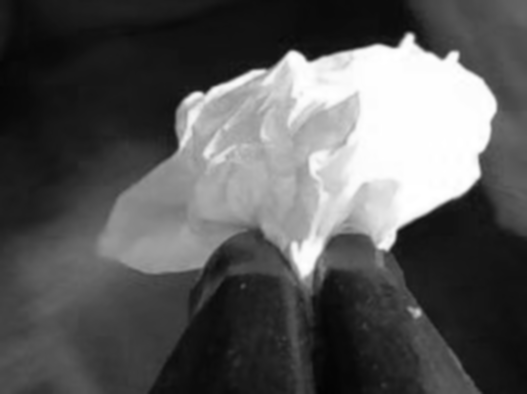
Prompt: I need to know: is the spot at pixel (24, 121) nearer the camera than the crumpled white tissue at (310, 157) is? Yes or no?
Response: no

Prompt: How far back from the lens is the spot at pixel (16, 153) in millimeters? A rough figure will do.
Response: ~828 millimeters

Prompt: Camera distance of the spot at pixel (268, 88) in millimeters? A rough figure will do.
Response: ~106 millimeters

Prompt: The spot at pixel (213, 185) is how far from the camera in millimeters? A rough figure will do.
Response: ~97 millimeters

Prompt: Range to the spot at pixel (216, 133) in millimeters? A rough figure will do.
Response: ~103 millimeters

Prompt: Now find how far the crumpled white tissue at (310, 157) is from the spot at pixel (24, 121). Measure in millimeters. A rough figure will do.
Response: ~810 millimeters

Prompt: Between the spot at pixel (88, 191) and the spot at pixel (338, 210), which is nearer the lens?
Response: the spot at pixel (338, 210)

